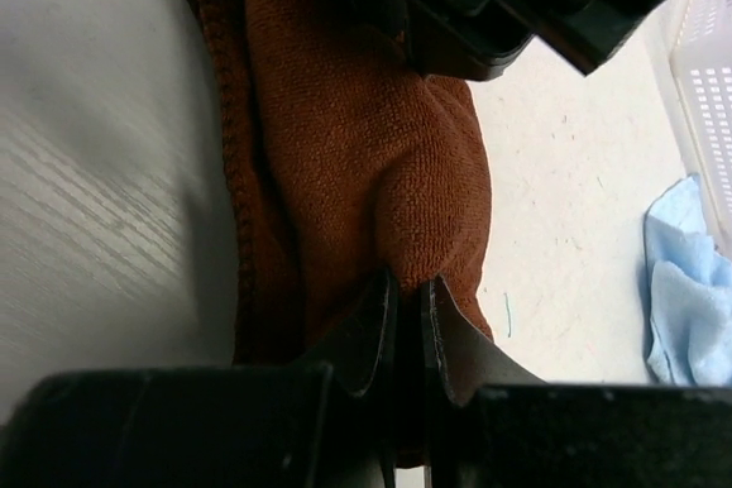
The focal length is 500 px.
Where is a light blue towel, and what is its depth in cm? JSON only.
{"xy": [698, 301], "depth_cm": 37.7}
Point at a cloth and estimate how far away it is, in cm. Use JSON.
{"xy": [358, 168], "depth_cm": 14.0}
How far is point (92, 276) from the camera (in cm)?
12.5
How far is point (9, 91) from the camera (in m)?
0.114
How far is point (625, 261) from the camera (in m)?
0.383
